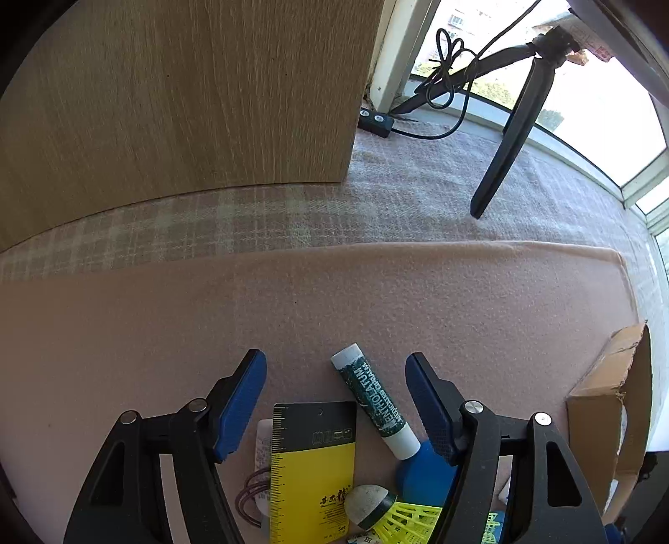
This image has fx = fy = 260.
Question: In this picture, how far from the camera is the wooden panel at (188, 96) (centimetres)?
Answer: approx. 9.4 cm

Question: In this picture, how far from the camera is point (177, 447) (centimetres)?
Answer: approx. 5.1 cm

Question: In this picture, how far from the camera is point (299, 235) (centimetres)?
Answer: approx. 15.8 cm

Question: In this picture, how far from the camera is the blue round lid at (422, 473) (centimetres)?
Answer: approx. 10.8 cm

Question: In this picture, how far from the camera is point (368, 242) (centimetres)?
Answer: approx. 16.3 cm

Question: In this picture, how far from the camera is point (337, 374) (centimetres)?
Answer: approx. 13.4 cm

